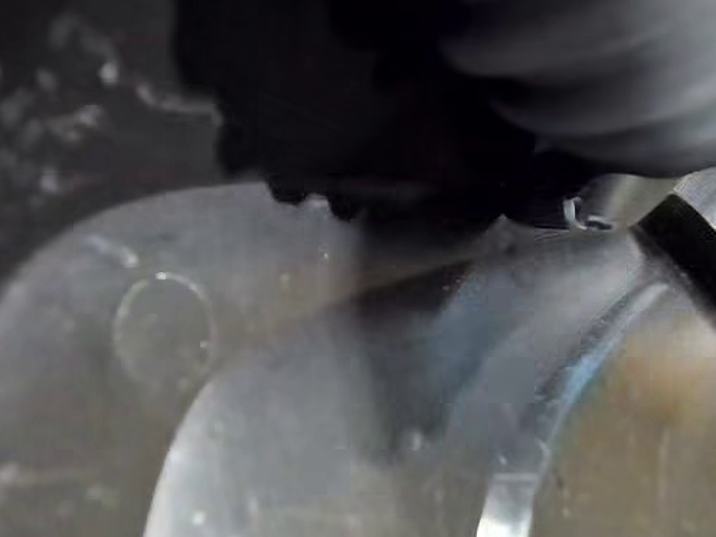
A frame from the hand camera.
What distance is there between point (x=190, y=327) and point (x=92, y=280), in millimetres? 16 millimeters.
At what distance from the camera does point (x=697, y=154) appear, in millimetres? 72 millimeters.
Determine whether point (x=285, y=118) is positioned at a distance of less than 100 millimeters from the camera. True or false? True.
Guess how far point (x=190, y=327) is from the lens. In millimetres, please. 73 millimeters.
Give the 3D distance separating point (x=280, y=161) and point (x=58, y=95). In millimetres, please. 32 millimeters.
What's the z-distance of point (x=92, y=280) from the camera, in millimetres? 67 millimeters.
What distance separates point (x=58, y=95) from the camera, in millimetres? 62 millimeters.
